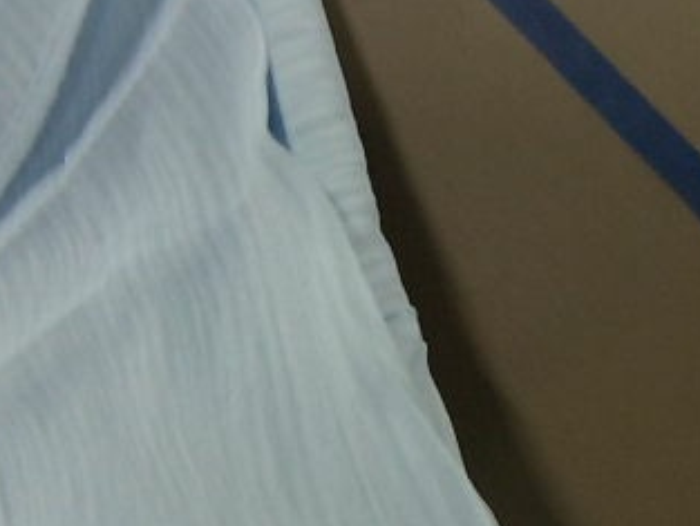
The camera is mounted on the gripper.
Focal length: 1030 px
How much distance separates the camera from pixel (692, 446)?
A) 0.216 metres
B) 0.111 metres

A) 0.216 metres

Need depth of pixel (542, 318) from the camera.
A) 0.035 metres
B) 0.230 metres
C) 0.123 metres
D) 0.066 metres

B) 0.230 metres

what is distance of pixel (473, 166) to the camera
A) 0.028 metres
B) 0.117 metres
C) 0.238 metres
D) 0.058 metres

C) 0.238 metres

What depth would a depth sensor at the camera report for pixel (294, 417)?
A) 0.244 metres
B) 0.052 metres
C) 0.113 metres
D) 0.529 metres

A) 0.244 metres

Report the depth value at pixel (508, 128).
A) 0.117 metres
B) 0.235 metres

B) 0.235 metres

In three-dimensional space, how far apart are pixel (502, 321) and pixel (294, 417)?
A) 0.054 metres
B) 0.096 metres

A) 0.054 metres

How far is pixel (551, 298) to pixel (508, 128)?
A) 0.040 metres
B) 0.029 metres

A) 0.040 metres

